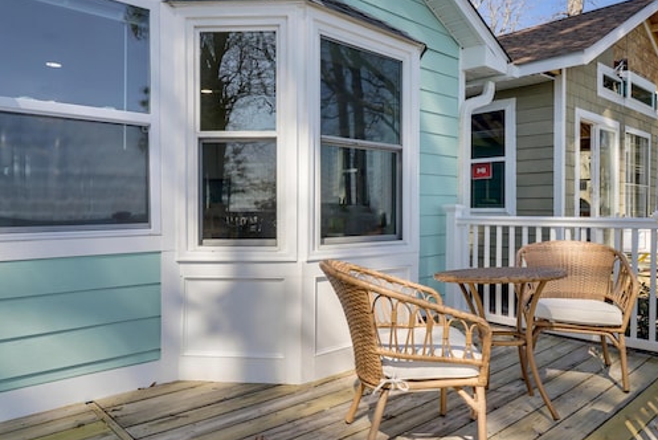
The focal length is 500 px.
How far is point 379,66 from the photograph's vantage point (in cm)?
358

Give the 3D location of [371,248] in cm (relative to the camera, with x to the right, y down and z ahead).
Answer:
(30, 20, 349)

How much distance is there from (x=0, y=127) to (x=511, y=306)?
377cm

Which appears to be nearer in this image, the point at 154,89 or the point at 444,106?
the point at 154,89

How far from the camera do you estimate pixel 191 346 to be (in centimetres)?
313

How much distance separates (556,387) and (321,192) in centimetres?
186

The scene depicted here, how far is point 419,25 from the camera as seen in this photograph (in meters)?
4.24

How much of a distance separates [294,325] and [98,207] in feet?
4.26

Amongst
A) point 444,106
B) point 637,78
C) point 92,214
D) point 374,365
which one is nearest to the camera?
point 374,365

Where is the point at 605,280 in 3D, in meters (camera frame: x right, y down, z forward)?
(1.86, 0.40, 3.31)

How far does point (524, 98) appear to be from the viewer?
5.94 metres

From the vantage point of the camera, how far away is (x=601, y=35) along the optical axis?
19.0ft

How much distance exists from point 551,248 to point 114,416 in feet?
9.47

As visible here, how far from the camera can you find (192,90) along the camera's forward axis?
10.2 feet

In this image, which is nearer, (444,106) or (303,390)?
(303,390)

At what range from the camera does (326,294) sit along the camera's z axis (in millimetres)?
3203

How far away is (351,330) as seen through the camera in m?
2.20

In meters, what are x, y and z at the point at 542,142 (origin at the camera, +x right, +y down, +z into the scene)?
(2.48, -0.90, 5.77)

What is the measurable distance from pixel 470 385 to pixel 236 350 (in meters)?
1.58

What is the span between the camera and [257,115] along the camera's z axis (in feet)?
10.3

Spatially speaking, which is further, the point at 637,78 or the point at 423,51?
the point at 637,78

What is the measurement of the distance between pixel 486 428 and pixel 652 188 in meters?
7.40

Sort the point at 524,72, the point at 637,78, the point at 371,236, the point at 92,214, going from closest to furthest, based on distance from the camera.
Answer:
the point at 92,214, the point at 371,236, the point at 524,72, the point at 637,78
